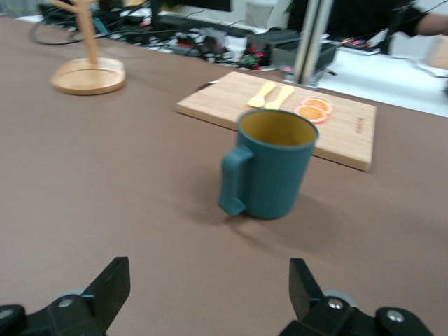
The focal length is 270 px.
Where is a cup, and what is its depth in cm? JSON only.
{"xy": [264, 168], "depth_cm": 25.5}
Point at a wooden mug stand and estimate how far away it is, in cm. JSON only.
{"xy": [89, 76], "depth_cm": 57.1}
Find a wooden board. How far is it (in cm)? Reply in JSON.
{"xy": [346, 139], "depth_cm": 43.0}
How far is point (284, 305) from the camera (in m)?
0.225
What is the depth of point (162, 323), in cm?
20.5
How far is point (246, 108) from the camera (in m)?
0.495
